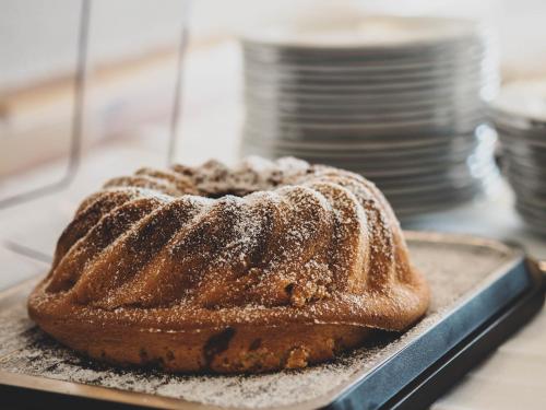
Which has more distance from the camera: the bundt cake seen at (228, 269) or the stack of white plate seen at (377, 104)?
the stack of white plate
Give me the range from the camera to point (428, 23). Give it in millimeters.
1355mm
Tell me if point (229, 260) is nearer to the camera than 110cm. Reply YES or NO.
YES
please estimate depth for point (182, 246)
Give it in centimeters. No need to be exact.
85cm
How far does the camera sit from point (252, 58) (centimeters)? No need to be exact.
123cm
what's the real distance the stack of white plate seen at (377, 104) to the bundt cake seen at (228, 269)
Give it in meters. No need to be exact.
0.37m
